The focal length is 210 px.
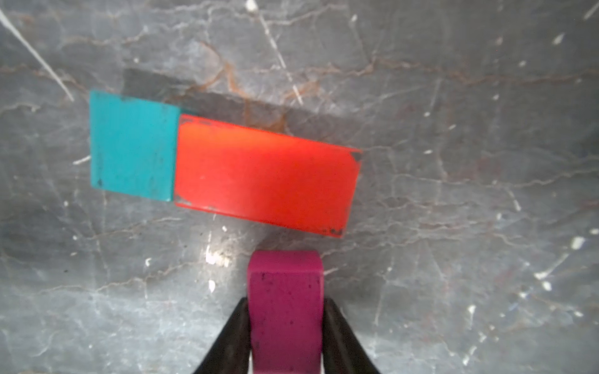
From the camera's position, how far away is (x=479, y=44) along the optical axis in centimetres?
7.6

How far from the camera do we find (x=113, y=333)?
98 millimetres

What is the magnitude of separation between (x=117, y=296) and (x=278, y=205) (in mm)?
91

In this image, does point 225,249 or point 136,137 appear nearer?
point 136,137

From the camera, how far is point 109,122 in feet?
0.208

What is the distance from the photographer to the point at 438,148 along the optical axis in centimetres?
8.3

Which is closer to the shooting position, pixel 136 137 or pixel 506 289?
pixel 136 137

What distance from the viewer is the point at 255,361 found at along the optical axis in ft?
0.266

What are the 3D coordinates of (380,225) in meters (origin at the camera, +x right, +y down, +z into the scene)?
(0.033, 0.015, 0.089)

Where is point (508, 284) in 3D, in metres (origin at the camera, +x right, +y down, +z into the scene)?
(0.090, 0.039, 0.096)

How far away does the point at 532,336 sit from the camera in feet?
0.334

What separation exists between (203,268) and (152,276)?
0.078 feet

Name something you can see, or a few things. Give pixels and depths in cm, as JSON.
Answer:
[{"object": "magenta block", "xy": [285, 308], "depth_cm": 7.9}]

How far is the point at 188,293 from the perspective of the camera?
9.4 cm

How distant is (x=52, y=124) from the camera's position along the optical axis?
0.253ft

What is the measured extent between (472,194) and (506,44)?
4.9cm

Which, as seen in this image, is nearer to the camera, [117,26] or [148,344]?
[117,26]

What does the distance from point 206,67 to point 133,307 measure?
105 mm
